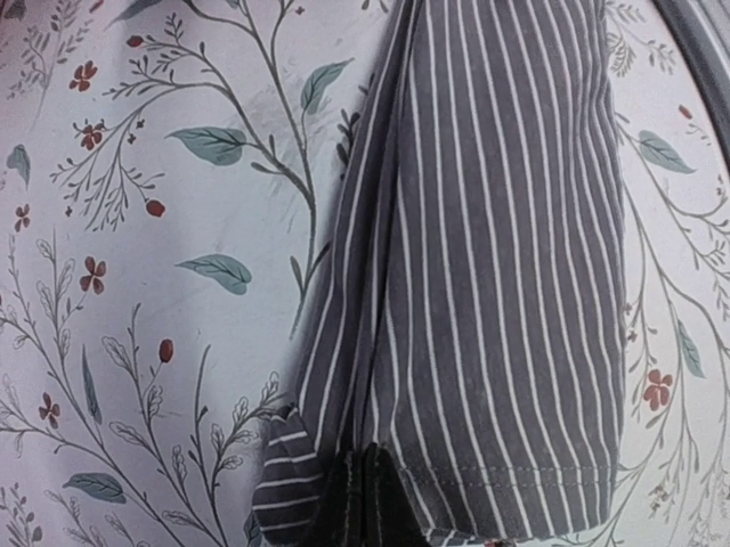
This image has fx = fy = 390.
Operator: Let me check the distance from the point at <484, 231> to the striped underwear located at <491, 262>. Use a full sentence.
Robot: Going straight from the point at <484, 231> to the striped underwear located at <491, 262> covers 1 centimeter.
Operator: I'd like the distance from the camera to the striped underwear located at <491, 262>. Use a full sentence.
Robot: The image puts the striped underwear located at <491, 262> at a depth of 12 centimeters.
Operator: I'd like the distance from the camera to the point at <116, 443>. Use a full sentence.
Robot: The camera's distance to the point at <116, 443> comes out to 11 centimeters.
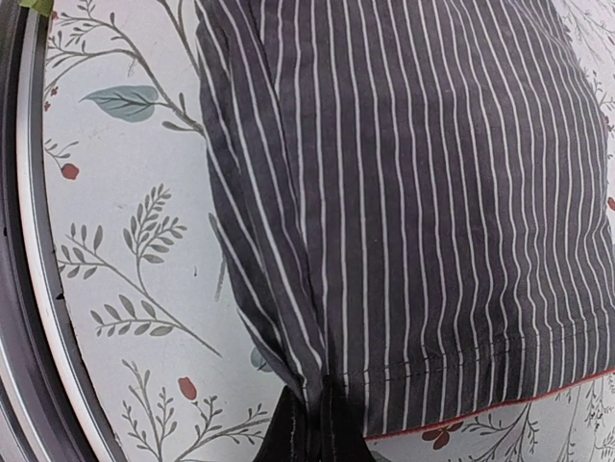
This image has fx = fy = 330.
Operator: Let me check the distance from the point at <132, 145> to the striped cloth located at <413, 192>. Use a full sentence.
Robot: Going straight from the point at <132, 145> to the striped cloth located at <413, 192> covers 10 centimeters.
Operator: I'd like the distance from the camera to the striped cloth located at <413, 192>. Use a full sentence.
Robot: The image puts the striped cloth located at <413, 192> at a depth of 10 centimeters.
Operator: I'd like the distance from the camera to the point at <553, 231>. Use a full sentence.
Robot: The camera's distance to the point at <553, 231> comes out to 11 centimeters.
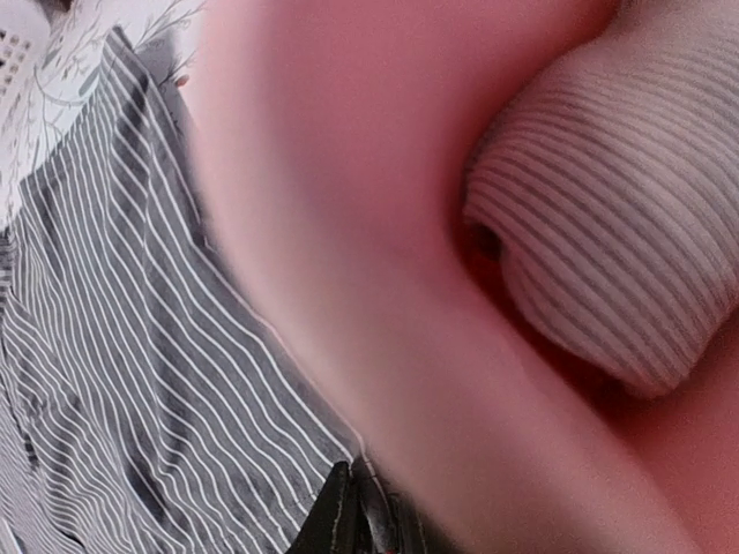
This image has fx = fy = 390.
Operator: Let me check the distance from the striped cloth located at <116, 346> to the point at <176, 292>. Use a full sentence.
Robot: Going straight from the striped cloth located at <116, 346> to the point at <176, 292> covers 4 centimeters.
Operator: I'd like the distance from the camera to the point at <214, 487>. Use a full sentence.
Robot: The image puts the point at <214, 487> at a depth of 11 centimeters.
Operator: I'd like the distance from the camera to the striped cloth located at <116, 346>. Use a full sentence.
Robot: The camera's distance to the striped cloth located at <116, 346> comes out to 14 centimeters.
